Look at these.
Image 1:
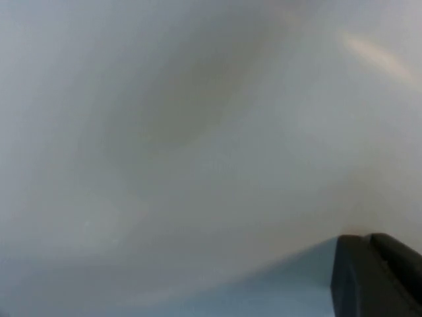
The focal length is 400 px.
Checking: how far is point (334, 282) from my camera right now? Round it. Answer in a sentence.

Point (334, 282) has a depth from the camera of 11 centimeters.

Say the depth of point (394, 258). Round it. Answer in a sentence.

The z-distance from the camera to point (394, 258) is 9 centimeters.

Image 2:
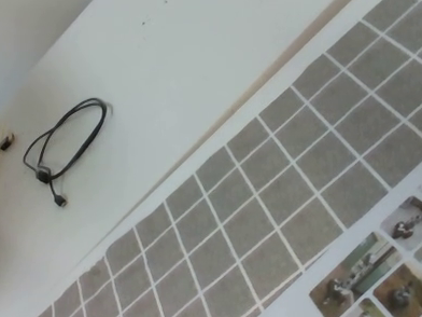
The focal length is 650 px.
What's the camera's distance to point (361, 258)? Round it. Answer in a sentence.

The depth of point (361, 258) is 41 centimeters.

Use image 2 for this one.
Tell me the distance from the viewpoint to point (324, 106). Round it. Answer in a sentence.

Point (324, 106) appears at a camera distance of 54 centimeters.

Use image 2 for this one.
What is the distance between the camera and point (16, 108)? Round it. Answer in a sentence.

Point (16, 108) lies at roughly 107 centimeters from the camera.

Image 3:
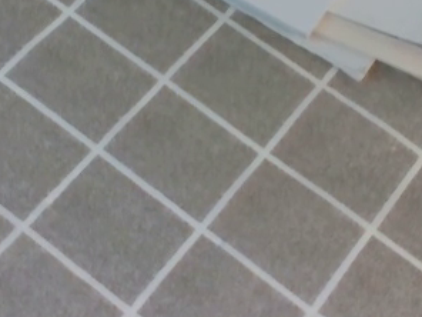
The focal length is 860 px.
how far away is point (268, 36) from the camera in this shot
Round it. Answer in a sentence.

Measured from the camera, point (268, 36) is 35 centimeters away.

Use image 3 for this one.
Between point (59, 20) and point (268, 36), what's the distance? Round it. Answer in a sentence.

Point (268, 36) lies at a distance from point (59, 20) of about 8 centimeters.

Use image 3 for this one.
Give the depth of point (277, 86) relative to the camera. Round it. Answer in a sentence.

Point (277, 86) has a depth from the camera of 34 centimeters.

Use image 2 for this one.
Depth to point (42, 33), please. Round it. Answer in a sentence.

From where the picture was taken, point (42, 33) is about 114 centimeters away.

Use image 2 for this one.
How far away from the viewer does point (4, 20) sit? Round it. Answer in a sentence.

Measured from the camera, point (4, 20) is 111 centimeters away.

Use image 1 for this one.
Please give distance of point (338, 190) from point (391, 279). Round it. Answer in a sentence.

Point (338, 190) and point (391, 279) are 4 centimeters apart.

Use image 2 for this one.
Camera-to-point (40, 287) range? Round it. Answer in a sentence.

The picture puts point (40, 287) at a depth of 68 centimeters.

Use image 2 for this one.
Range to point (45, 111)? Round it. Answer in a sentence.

Point (45, 111) sits 97 centimeters from the camera.

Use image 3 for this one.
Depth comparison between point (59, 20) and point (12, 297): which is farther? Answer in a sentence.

When point (59, 20) and point (12, 297) are compared by camera distance, the farther is point (59, 20).

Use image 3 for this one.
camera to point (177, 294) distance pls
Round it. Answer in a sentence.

The range from the camera to point (177, 294) is 30 centimeters.

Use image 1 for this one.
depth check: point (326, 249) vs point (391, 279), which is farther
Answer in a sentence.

Comparing point (326, 249) with point (391, 279), the object at greater depth is point (326, 249).

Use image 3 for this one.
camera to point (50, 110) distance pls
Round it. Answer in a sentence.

Looking through the camera, point (50, 110) is about 32 centimeters away.

